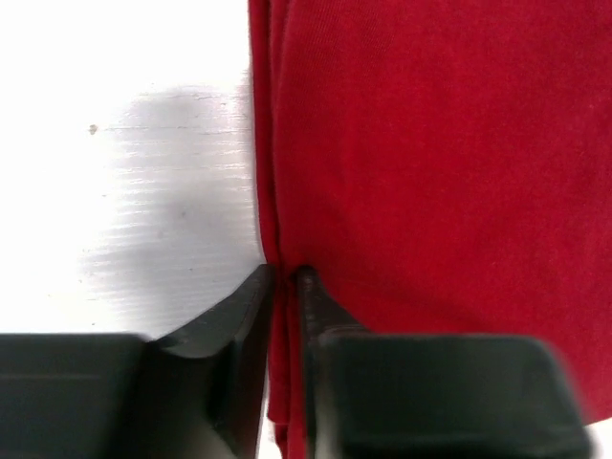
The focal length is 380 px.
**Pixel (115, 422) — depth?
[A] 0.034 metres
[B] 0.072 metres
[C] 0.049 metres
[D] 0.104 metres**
A

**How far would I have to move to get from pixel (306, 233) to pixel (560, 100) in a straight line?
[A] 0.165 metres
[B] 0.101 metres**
B

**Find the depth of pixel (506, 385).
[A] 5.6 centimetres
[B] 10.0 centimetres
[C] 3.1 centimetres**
C

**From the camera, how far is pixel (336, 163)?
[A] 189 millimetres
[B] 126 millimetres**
B

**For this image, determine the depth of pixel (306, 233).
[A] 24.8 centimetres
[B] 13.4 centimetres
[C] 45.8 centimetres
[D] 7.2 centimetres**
B

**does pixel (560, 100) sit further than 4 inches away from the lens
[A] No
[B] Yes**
B

